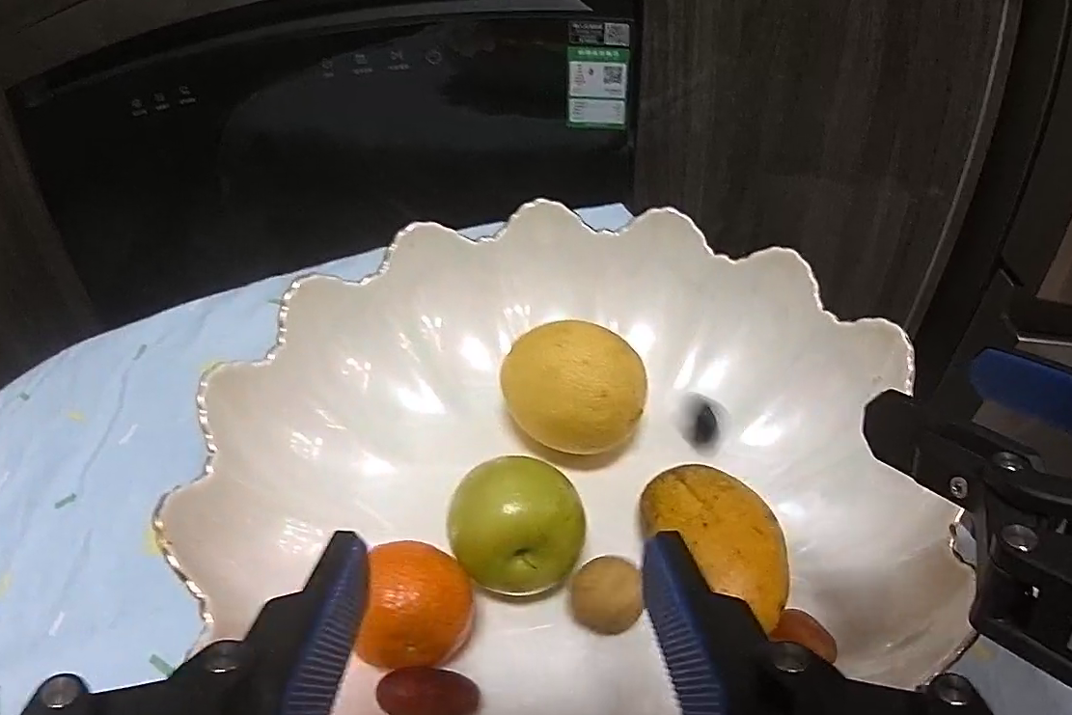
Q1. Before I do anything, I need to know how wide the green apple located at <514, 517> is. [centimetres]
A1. 4.5 centimetres.

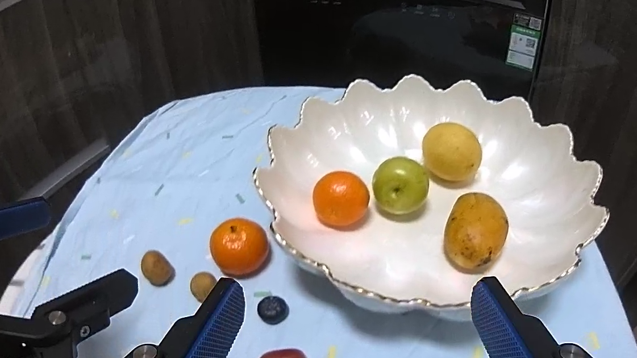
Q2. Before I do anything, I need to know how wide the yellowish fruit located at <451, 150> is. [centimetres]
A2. 5.4 centimetres.

